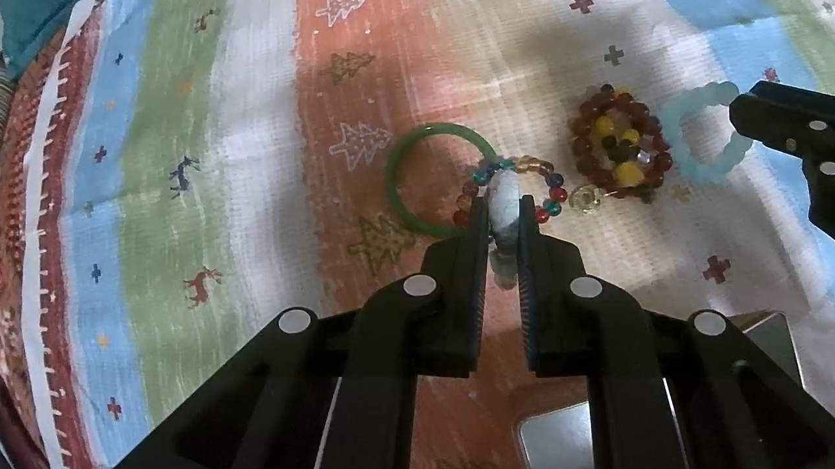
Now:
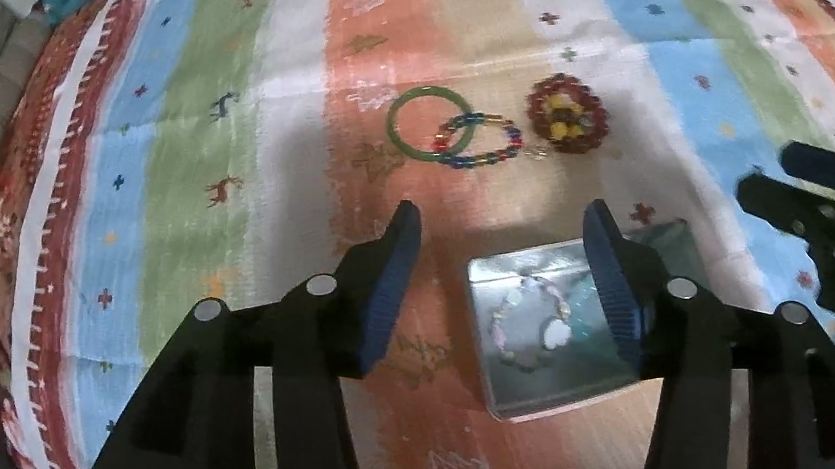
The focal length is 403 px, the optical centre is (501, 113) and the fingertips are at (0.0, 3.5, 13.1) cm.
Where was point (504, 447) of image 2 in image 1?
out of view
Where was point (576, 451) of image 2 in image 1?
out of view
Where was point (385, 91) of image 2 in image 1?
[377, 136]
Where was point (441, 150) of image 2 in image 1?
[461, 216]
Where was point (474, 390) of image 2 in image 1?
out of view
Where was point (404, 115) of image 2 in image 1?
[406, 169]
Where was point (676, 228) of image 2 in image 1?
[774, 320]
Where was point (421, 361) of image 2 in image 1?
out of view
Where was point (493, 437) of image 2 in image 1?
out of view
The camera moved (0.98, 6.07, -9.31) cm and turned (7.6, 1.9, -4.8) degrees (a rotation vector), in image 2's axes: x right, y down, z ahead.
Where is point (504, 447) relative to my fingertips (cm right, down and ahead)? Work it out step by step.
Same point in image 1: out of view, so can't triangulate
Depth by eye ≈ 18.4 cm
Right of the camera ≈ 0.2 cm
Down from the camera ≈ 20.6 cm
Offset = (right, down, depth) - fingertips = (0.2, 20.6, 18.4) - (0.0, 3.5, 13.1) = (0.2, 17.1, 5.3) cm
If I closed now, would that point be between the fingertips? no
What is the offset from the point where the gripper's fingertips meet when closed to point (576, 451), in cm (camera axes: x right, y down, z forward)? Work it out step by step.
Same point in image 1: out of view, so can't triangulate
Depth by eye ≈ 18.4 cm
Right of the camera ≈ 4.7 cm
Down from the camera ≈ 21.3 cm
Offset = (right, down, depth) - fingertips = (4.7, 21.3, 18.4) - (0.0, 3.5, 13.1) = (4.7, 17.8, 5.3) cm
If I closed now, would that point be between the fingertips? no
